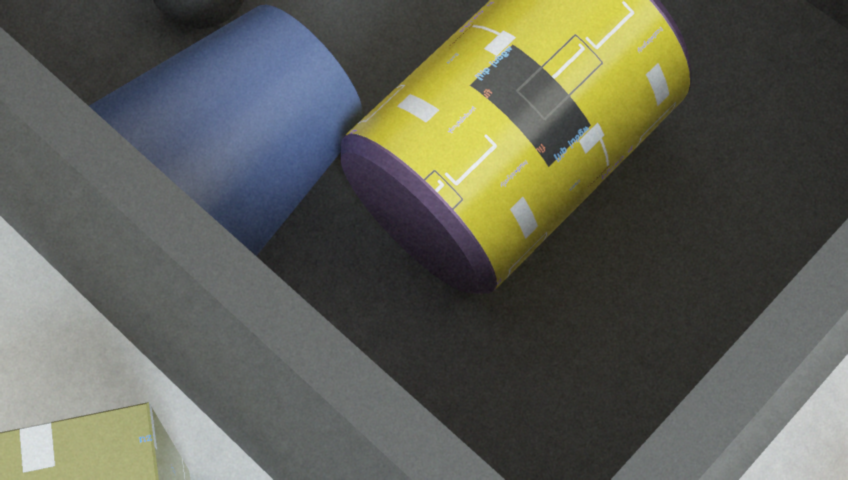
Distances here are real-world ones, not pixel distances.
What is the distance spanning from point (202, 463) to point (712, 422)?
226mm

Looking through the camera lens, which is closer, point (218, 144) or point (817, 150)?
point (218, 144)

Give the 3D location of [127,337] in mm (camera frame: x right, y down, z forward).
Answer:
(-107, 35, 491)

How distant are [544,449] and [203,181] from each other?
0.149 m

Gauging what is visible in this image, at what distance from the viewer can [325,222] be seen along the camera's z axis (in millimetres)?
511

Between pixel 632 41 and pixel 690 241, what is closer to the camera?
pixel 632 41

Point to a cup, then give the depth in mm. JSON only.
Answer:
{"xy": [241, 120], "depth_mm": 447}

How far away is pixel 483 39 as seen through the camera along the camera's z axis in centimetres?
45.8

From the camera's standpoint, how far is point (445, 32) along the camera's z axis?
54.8 cm

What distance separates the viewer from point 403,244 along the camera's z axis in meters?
0.495

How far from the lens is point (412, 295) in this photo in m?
0.497

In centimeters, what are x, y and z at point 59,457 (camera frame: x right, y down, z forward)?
(-10.7, 6.4, 39.9)

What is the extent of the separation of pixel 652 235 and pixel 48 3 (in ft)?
0.860

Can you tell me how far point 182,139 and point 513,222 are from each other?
11.1cm

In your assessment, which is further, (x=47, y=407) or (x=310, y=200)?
(x=310, y=200)

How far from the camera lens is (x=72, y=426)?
0.403 m

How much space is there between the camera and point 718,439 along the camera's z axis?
0.298 m

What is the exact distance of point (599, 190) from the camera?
515 mm
